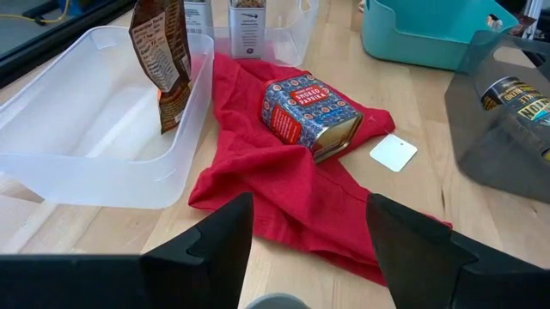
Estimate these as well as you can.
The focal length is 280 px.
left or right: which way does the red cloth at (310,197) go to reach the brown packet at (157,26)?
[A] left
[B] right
[A] left
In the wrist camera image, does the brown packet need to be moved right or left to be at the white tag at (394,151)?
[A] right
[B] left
[A] right
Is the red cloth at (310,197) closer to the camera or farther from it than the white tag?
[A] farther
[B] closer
[B] closer
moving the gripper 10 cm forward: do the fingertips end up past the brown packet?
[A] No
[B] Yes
[A] No
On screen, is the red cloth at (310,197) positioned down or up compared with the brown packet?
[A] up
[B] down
[B] down
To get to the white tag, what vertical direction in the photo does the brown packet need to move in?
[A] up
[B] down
[B] down
